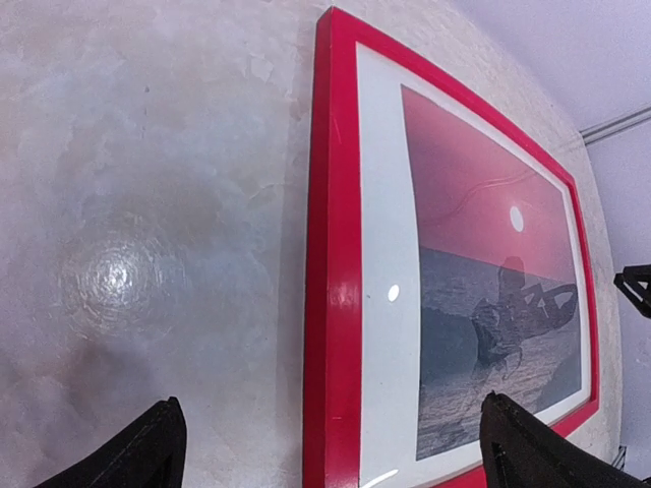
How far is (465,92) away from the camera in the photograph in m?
0.298

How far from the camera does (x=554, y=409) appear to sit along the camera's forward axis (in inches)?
11.55

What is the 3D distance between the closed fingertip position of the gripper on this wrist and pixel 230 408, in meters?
0.068

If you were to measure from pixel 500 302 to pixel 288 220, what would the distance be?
19.0cm

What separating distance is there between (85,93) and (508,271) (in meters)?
0.323

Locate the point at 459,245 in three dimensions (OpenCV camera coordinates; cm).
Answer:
(9.5, 0.1, 24.7)

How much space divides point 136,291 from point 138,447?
79 millimetres

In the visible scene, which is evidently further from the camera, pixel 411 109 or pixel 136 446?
pixel 411 109

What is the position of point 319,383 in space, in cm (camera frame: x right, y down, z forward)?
(-0.3, 6.4, 15.7)

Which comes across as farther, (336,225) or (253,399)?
(336,225)

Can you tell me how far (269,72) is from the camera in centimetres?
19.8

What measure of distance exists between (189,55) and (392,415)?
0.231 metres

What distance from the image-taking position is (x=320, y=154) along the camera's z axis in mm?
191

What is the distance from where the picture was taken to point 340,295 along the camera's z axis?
17.0 cm

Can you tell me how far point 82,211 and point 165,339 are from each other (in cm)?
6.4

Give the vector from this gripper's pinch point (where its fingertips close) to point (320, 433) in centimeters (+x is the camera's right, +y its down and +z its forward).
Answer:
(-0.4, 3.6, 5.5)

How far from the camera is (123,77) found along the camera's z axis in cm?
14.7

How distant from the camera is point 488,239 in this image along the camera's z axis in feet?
0.891

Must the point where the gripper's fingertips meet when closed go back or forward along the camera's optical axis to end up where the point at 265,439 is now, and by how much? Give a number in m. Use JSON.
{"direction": "forward", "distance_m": 0.052}

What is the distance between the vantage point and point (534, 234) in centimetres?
32.9

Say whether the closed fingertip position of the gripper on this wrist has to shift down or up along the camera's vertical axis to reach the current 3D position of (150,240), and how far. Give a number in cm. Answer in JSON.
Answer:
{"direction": "up", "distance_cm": 5.3}

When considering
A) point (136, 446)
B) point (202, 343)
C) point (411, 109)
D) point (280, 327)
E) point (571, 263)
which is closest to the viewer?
point (136, 446)

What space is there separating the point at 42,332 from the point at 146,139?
9.7 cm

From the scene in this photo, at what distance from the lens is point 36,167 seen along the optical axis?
11.7 cm

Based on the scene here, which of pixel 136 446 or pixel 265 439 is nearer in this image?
pixel 136 446

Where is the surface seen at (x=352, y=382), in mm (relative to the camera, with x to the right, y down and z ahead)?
(12, 66, 162)

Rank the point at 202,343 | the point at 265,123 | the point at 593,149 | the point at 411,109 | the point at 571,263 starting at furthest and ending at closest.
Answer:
the point at 593,149, the point at 571,263, the point at 411,109, the point at 265,123, the point at 202,343
